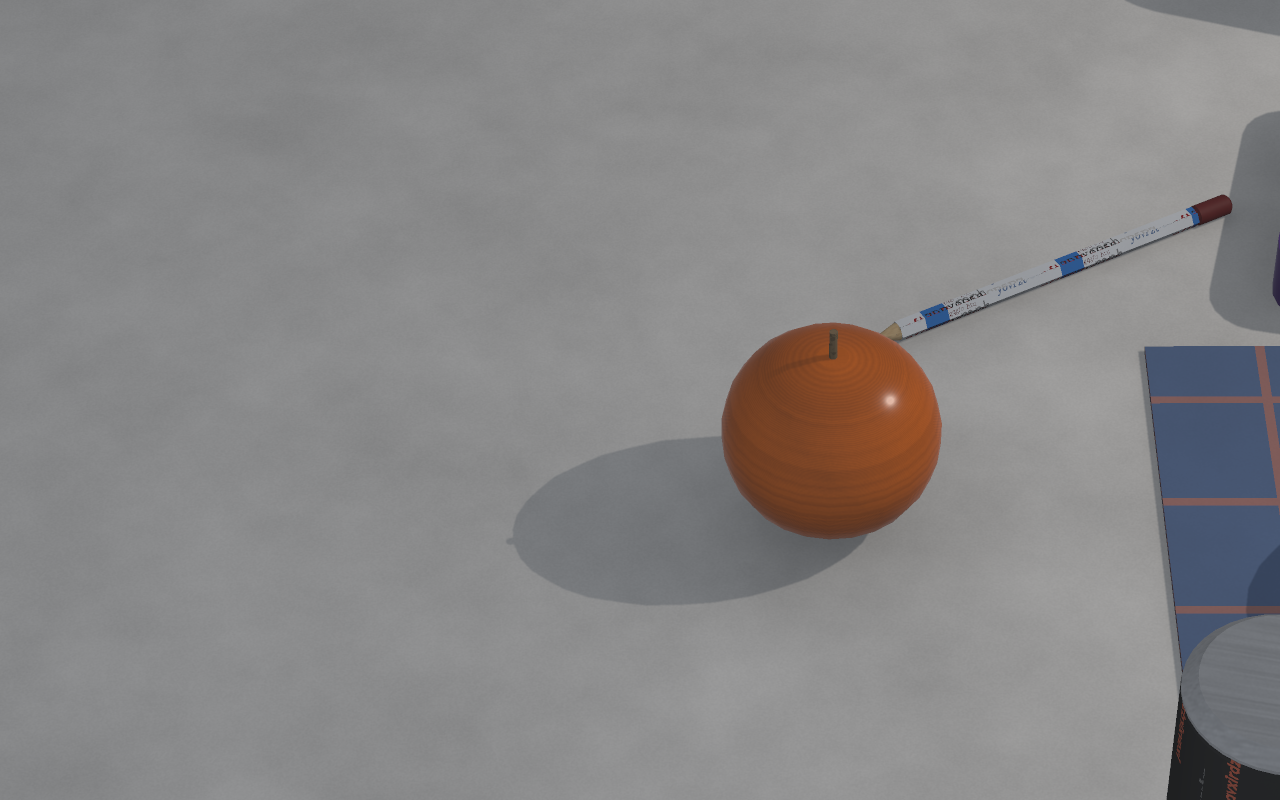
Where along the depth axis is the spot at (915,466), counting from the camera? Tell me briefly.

Depth: 111.9cm.

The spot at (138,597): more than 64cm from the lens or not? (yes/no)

yes

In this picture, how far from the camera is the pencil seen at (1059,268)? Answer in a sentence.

I'd say 122.8cm.

